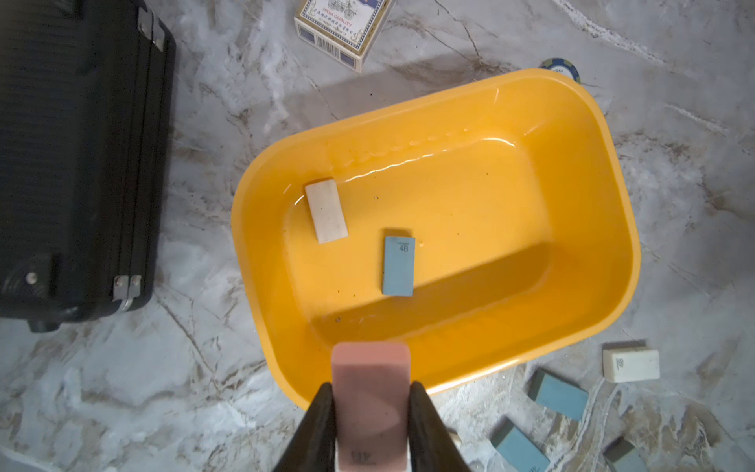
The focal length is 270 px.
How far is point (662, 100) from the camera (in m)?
0.241
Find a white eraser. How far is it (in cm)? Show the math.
Location: (327, 213)
Edge pixels: (319, 182), (333, 240)
Span in the image = √((333 − 319)² + (240 − 182)²) = 60 px
Real span ≈ 4.4 cm
Depth = focal length × real span ÷ span in the image = 270 × 4.4 ÷ 60 = 19.8 cm
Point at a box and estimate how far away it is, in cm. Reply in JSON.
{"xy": [588, 196], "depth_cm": 18.3}
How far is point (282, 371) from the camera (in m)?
0.155
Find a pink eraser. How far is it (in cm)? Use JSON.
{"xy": [369, 388], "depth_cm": 7.9}
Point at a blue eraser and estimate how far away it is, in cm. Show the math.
Location: (398, 266)
Edge pixels: (383, 265), (414, 267)
Span in the image = √((414 − 383)² + (267 − 265)²) = 31 px
Real span ≈ 2.5 cm
Depth = focal length × real span ÷ span in the image = 270 × 2.5 ÷ 31 = 21.8 cm
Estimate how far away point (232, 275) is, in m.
0.216
